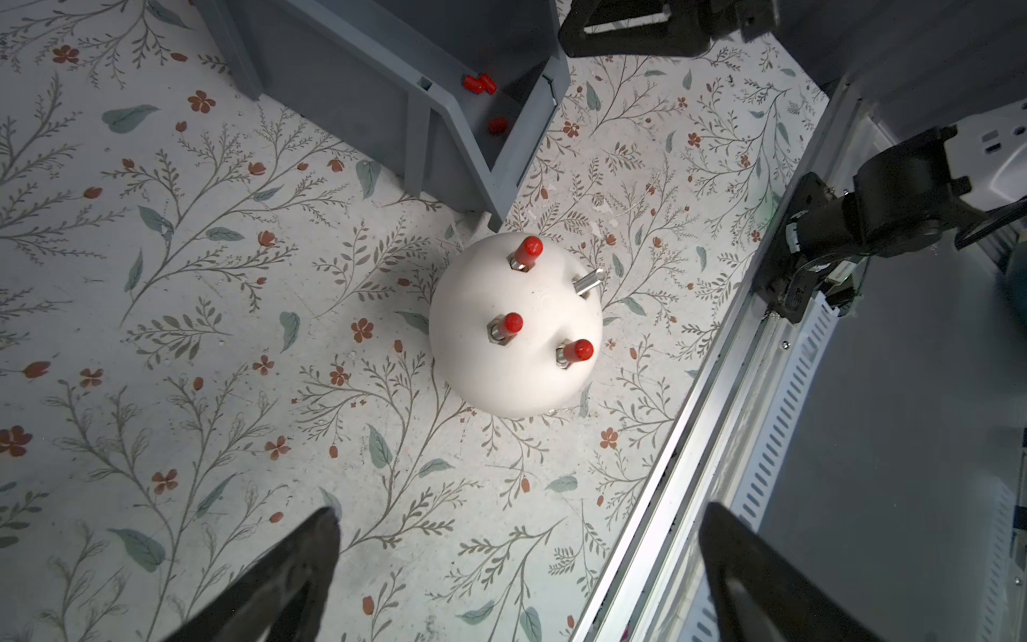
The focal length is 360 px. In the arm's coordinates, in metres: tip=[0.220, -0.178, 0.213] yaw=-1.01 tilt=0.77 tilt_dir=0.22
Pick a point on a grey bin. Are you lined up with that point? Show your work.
Grey bin: pixel (361, 63)
Spot straight below the gripper: (434, 453)
Gap right in the image ≈ -0.063 m
Gap up in the image ≈ 0.210 m
Image right, in the arm's axes = (cos(yaw), sin(yaw)) = (cos(-1.01), sin(-1.01)) = (0.532, -0.847)
Image up, in the arm's axes = (-sin(yaw), cos(yaw)) = (0.847, 0.532)
Move = gap right × image right + gap up × image up = -0.063 × (0.532, -0.847) + 0.210 × (0.847, 0.532) = (0.144, 0.165) m
New position = tip + move = (0.220, -0.178) + (0.144, 0.165) = (0.364, -0.013) m
Distance to move = √(0.144² + 0.165²) = 0.219 m
Lined up (within 0.02 m)? 0.219 ≥ 0.02, so no
